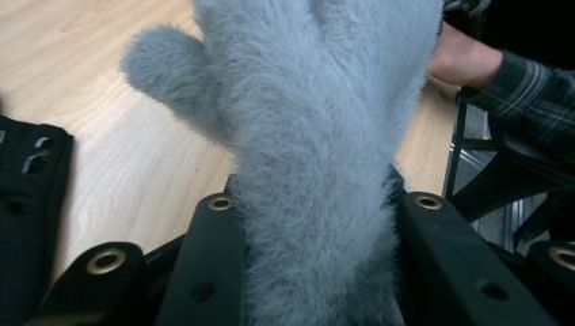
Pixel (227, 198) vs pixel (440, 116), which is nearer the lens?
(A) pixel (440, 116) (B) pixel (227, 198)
B
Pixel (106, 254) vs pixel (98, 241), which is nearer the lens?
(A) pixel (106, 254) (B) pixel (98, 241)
A
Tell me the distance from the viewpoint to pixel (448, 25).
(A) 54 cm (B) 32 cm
B
